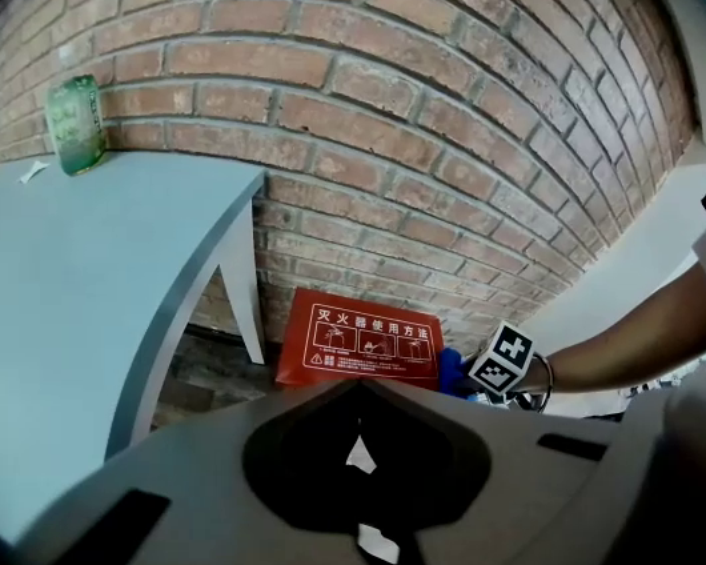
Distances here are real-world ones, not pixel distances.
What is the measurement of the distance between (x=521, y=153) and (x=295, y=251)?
0.452 meters

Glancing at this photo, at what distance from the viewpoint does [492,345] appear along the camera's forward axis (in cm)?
24.5

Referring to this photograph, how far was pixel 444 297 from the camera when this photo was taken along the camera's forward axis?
0.528 m

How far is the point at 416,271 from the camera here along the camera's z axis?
0.448 m

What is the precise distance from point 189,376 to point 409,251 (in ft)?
3.085

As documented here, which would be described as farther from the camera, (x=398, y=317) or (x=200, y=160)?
(x=398, y=317)

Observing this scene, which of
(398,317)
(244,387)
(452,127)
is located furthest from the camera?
(244,387)

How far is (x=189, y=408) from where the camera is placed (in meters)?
0.591

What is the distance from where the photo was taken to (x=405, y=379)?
0.373 m

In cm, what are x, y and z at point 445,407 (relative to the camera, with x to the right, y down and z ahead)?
(3.6, 4.9, 6.6)

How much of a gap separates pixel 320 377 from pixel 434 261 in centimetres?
33.4

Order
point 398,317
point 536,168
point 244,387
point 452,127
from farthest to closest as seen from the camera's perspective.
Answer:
point 244,387
point 398,317
point 536,168
point 452,127

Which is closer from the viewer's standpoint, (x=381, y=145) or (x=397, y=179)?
(x=381, y=145)

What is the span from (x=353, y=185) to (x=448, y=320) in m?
0.539

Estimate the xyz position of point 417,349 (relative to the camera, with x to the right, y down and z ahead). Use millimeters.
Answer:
(142, 150, 420)

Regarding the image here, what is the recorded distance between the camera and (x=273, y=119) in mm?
222

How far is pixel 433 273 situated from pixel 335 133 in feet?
1.167

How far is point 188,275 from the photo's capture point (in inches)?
5.70

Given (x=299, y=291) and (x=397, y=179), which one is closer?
(x=397, y=179)

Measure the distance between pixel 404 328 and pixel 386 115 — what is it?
1.317 feet

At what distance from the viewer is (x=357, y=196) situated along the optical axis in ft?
1.031

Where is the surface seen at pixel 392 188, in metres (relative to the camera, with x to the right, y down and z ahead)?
(0.062, -0.152, 0.303)

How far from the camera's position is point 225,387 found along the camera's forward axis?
0.693m
